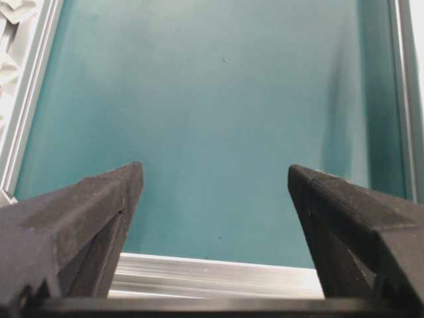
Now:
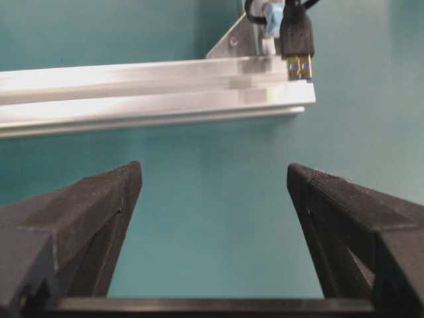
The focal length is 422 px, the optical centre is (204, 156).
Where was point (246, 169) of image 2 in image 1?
out of view
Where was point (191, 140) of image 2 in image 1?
out of view
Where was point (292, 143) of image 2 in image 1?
out of view
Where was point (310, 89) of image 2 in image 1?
out of view
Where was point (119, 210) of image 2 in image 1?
on the gripper
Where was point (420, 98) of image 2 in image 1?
out of view
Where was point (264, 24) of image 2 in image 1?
out of view
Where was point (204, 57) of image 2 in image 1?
hidden
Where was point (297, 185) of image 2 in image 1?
on the gripper
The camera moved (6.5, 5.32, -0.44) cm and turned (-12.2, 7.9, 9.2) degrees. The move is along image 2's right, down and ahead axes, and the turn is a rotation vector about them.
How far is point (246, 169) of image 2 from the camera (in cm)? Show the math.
Match in image 1: out of view, so can't triangulate
Depth by eye ≈ 26.3 cm
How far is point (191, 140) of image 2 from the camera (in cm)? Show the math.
Match in image 1: out of view, so can't triangulate
Depth by eye ≈ 26.2 cm
